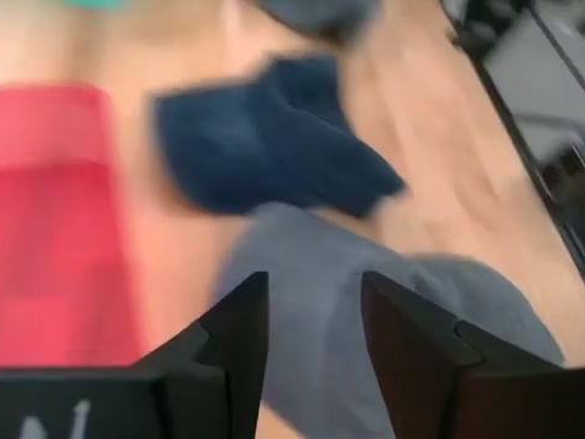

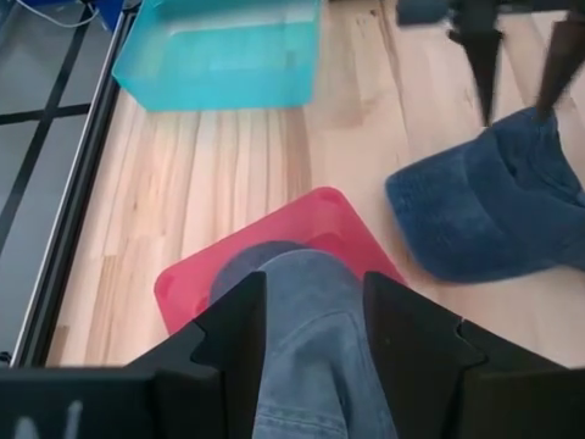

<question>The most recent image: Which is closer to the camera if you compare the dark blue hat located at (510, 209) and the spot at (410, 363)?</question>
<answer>spot at (410, 363)</answer>
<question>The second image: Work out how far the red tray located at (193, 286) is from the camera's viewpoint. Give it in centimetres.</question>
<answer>35.4</answer>
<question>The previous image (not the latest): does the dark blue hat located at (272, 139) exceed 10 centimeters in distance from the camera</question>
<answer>Yes.</answer>
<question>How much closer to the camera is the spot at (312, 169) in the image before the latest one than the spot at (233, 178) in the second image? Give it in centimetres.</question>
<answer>14.7</answer>
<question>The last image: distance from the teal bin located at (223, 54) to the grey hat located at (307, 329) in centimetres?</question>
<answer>45.4</answer>
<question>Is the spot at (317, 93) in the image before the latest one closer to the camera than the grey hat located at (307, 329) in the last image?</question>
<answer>No.</answer>
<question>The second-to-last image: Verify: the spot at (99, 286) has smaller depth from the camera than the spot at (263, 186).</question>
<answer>Yes.</answer>
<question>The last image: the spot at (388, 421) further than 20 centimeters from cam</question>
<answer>Yes.</answer>
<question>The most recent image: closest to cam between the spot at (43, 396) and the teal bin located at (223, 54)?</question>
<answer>spot at (43, 396)</answer>
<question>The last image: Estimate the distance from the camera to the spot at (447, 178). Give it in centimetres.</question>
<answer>36.8</answer>
